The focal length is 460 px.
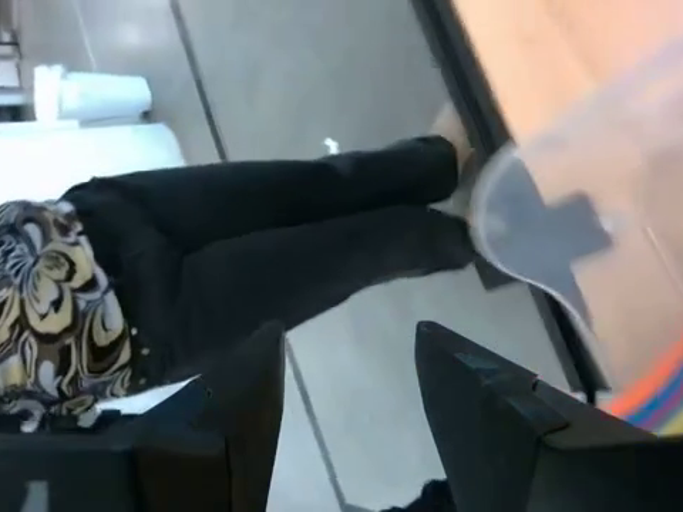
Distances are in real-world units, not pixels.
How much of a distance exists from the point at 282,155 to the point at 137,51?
1.649 meters

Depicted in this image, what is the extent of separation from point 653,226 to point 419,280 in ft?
4.171

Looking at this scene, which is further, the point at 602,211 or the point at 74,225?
the point at 74,225

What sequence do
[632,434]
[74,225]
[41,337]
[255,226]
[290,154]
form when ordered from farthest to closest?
[290,154] → [255,226] → [74,225] → [41,337] → [632,434]

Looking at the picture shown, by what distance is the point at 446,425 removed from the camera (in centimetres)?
9.1

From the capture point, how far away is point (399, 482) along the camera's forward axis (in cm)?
171.4

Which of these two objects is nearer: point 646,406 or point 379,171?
point 646,406

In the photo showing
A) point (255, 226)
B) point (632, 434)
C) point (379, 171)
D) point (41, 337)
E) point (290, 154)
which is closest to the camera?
point (632, 434)

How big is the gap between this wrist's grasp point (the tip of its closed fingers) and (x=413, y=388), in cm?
151.1

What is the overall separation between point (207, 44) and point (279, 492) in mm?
2379

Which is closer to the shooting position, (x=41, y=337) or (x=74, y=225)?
(x=41, y=337)

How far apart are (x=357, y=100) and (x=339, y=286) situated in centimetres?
79.9

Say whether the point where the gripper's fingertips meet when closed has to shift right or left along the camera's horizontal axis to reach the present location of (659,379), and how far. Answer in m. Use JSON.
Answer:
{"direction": "right", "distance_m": 0.068}

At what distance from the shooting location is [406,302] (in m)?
1.483

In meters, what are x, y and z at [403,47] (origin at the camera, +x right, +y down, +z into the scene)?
(0.164, -0.560, 1.257)

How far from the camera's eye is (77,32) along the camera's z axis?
347.5cm

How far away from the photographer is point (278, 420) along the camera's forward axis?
0.097m

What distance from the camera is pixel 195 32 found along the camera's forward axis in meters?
2.160

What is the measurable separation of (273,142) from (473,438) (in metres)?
1.863

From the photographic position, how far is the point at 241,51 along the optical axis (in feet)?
6.201

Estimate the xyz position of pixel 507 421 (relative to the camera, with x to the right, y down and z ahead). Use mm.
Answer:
(24, 24, 69)

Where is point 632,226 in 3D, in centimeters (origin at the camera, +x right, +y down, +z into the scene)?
(9.9, -1.0, 16.4)

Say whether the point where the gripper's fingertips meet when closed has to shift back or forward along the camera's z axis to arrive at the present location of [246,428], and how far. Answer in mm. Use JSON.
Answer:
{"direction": "back", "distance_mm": 42}

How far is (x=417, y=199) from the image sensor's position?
1.060 m

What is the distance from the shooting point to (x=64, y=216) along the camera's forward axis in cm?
59.1

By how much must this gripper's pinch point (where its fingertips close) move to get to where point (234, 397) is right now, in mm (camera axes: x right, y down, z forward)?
(-19, 1, -42)

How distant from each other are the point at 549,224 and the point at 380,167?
2.700 feet
